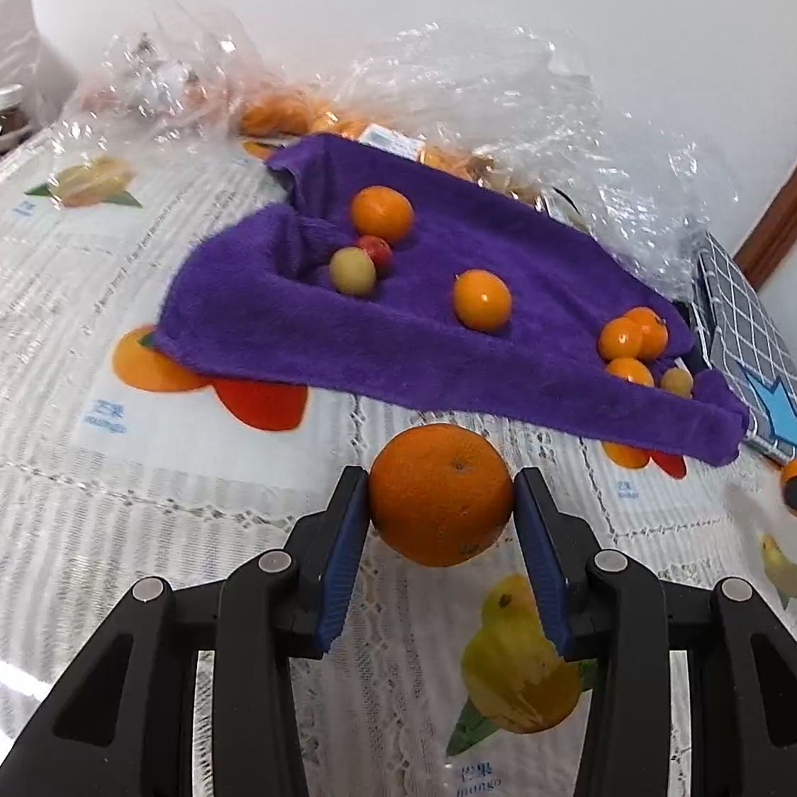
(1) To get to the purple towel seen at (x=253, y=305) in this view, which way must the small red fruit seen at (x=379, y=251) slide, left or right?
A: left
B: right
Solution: A: left
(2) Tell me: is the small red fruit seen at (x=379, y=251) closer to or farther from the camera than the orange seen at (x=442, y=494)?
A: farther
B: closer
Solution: A: farther
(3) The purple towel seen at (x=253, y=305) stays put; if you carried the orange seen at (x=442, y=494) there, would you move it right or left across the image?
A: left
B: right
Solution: A: left
